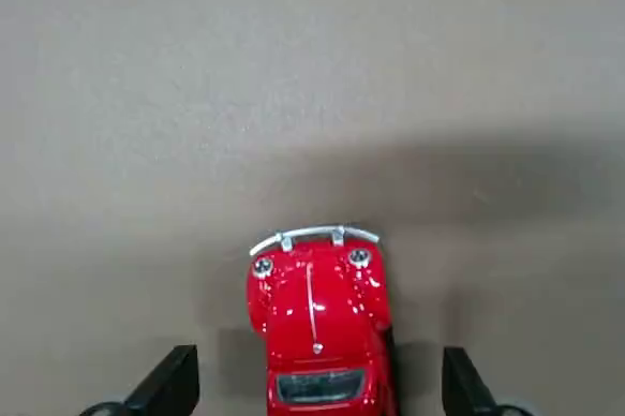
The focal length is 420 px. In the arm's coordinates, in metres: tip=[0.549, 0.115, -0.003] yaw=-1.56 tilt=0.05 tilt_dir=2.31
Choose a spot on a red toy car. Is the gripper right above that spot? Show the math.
Red toy car: at (320, 341)
Spot straight below the gripper: (322, 353)
Gap right in the image ~ 0.002 m
Gap up in the image ~ 0.020 m
Image right, in the arm's axes = (cos(yaw), sin(yaw)) = (cos(-1.56), sin(-1.56)) = (0.011, -1.000)
Image up, in the arm's axes = (-sin(yaw), cos(yaw)) = (1.000, 0.011)
Move = gap right * image right + gap up * image up = 0.002 * (0.011, -1.000) + 0.020 * (1.000, 0.011) = (0.020, -0.002) m
Goal = tip + move = (0.549, 0.115) + (0.020, -0.002) = (0.569, 0.113) m
Length of the move = sqrt(0.020**2 + (-0.002)**2) = 0.02010 m
Lined up (within 0.02 m)? 0.02010 >= 0.02, so no
